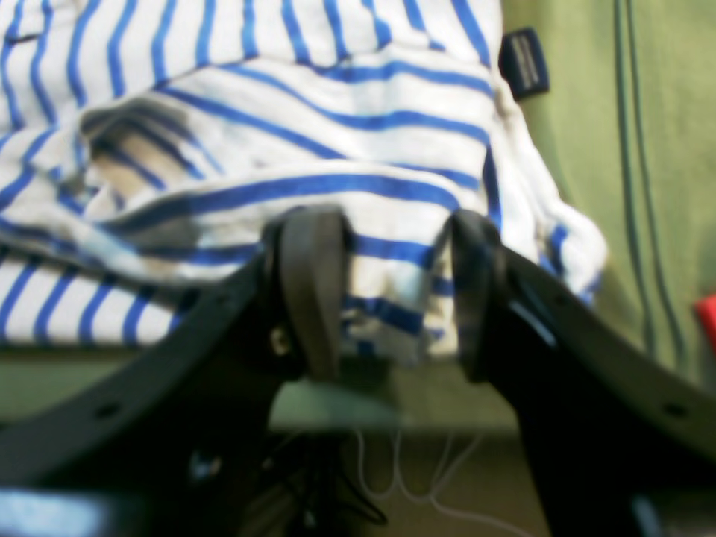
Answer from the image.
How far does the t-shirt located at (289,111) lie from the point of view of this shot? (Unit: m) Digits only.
0.155

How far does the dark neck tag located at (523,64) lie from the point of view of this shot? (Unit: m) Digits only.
0.168

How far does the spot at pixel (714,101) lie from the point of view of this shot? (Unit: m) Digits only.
0.152

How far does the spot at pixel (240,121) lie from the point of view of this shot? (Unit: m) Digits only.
0.158

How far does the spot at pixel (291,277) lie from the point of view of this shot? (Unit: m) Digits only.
0.084

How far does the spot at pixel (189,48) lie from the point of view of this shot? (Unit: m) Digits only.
0.170

